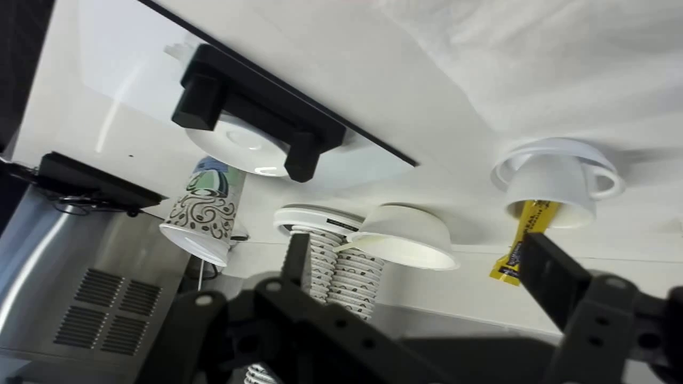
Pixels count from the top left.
[INFO] the point at <404, 235>/the small white handled cup at <549, 178> farther from lens: The point at <404, 235>.
[INFO] the point at <385, 193>/the point at <458, 62> farther from lens: The point at <385, 193>.
[INFO] the point at <547, 151>/the point at <497, 317> farther from lens: The point at <497, 317>.
[INFO] the point at <50, 303>/the point at <628, 149> farther from lens: The point at <50, 303>.
